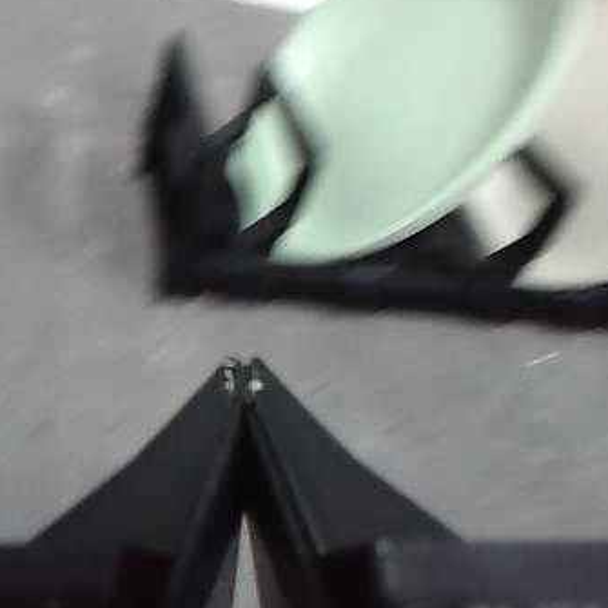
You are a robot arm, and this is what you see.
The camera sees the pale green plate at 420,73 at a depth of 409 mm.
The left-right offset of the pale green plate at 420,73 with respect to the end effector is 88 mm right.
